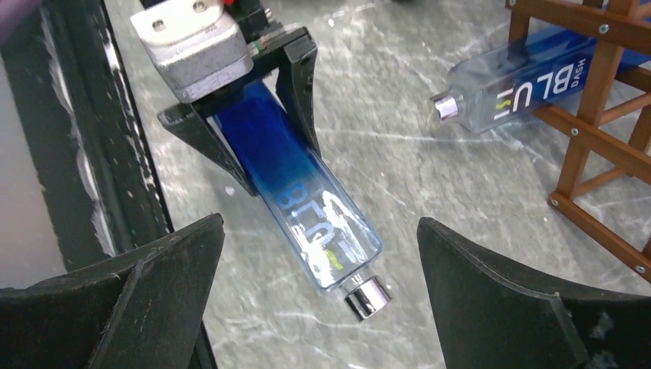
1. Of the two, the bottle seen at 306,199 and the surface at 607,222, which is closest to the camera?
The bottle seen at 306,199.
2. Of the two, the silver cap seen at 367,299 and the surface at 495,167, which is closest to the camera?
The silver cap seen at 367,299.
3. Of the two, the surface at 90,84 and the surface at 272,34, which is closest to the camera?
The surface at 272,34.
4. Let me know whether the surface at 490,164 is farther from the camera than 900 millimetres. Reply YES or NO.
NO.
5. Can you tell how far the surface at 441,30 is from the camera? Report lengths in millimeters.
434 millimetres.
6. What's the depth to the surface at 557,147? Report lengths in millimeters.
434 millimetres.
